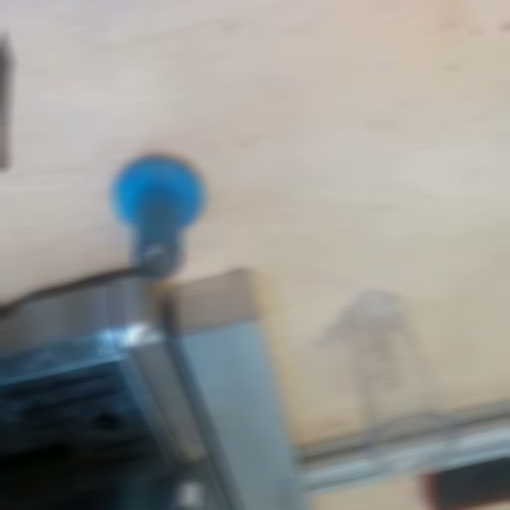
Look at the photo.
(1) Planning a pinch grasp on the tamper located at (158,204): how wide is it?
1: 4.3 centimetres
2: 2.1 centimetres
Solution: 1
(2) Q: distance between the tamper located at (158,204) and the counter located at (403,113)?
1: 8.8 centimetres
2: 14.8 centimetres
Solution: 2
